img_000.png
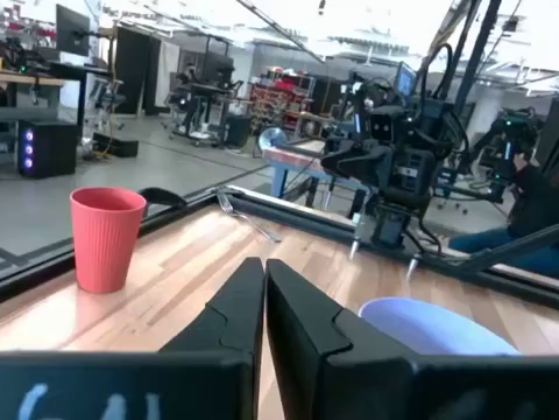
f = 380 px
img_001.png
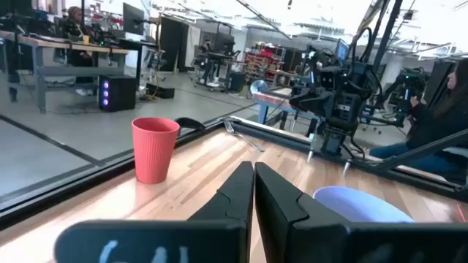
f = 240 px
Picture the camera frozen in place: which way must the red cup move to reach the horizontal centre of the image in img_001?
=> right
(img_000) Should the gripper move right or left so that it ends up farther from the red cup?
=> right
